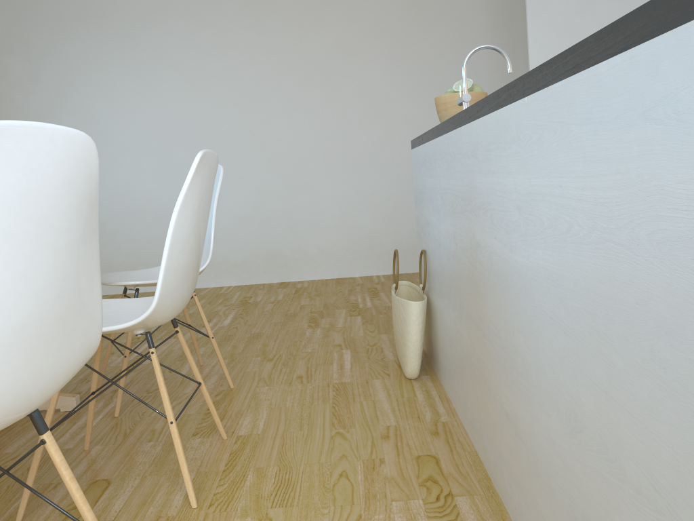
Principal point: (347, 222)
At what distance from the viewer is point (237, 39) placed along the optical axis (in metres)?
4.84

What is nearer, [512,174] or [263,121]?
[512,174]

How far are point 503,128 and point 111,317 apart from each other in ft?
3.95

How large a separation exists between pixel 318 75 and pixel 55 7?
2169mm

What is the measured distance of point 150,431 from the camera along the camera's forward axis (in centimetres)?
202

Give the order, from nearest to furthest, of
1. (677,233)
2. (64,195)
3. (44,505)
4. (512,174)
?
1. (677,233)
2. (64,195)
3. (512,174)
4. (44,505)

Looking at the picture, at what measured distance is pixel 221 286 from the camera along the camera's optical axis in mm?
4968

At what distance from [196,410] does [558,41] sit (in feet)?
9.34

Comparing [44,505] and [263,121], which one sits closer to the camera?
[44,505]

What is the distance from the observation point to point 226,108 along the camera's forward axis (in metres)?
4.87

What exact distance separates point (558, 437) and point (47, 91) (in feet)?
16.2

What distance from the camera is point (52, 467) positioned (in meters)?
1.79

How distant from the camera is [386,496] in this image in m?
1.50

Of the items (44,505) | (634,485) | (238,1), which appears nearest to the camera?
(634,485)

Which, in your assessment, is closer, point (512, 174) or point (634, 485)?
point (634, 485)

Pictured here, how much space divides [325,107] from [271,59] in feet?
1.91

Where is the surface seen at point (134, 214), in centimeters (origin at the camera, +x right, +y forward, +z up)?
(-174, 492, 7)

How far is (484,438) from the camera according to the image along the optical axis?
1579mm

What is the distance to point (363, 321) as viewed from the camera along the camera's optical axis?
338 cm

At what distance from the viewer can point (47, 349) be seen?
37.0 inches

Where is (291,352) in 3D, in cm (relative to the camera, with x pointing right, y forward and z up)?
(-26, 285, -62)

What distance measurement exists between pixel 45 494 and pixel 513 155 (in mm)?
1508

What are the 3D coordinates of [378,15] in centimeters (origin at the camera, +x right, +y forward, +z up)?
(25, 484, 167)
